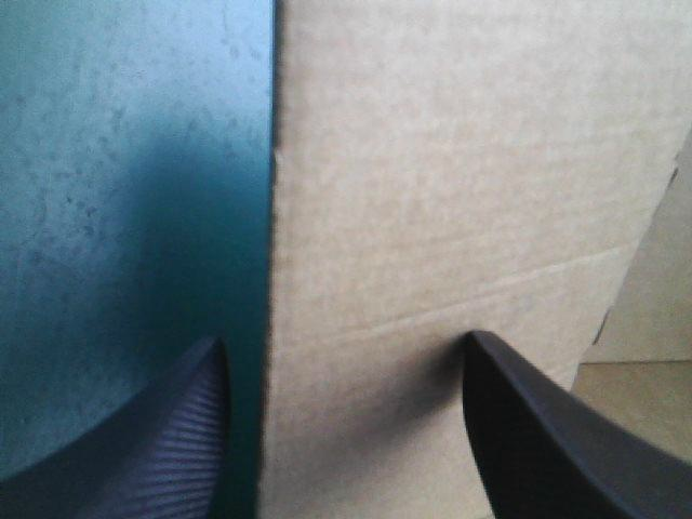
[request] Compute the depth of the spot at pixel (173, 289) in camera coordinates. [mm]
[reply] 262 mm
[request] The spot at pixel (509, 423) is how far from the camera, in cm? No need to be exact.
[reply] 9 cm
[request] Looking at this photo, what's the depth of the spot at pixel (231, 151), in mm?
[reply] 281 mm
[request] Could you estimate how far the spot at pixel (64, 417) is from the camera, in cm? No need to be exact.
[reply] 24 cm
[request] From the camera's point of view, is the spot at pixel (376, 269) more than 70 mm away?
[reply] yes
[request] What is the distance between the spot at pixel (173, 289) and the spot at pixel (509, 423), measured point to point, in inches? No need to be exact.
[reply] 8 in
